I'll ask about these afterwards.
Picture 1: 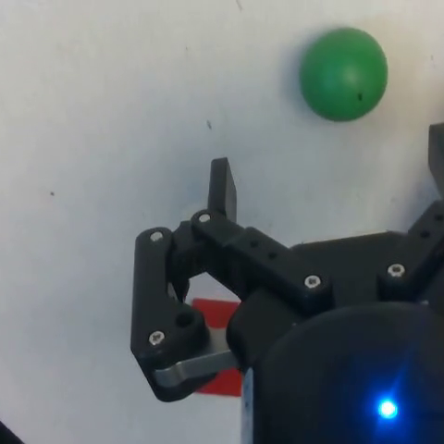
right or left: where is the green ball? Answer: right
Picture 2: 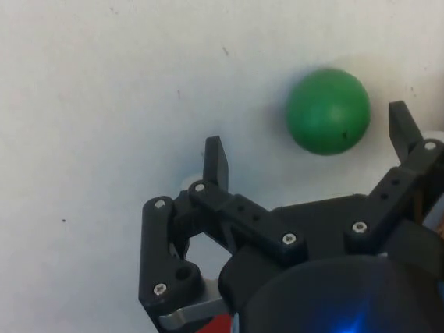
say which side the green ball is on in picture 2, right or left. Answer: right
